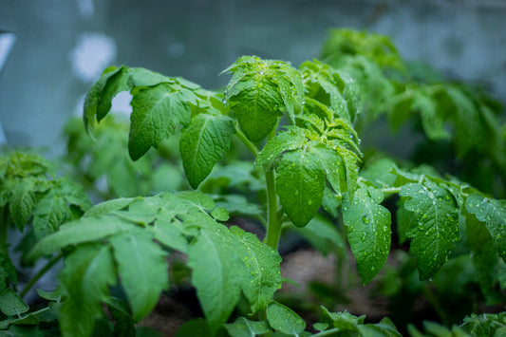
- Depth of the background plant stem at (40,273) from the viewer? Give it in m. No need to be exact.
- ~0.44 m.
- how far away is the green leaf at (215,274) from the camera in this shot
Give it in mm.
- ~296 mm.
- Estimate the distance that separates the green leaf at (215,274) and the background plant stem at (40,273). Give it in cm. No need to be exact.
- ~22 cm.
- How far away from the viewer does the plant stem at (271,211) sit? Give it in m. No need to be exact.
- ~0.40 m.
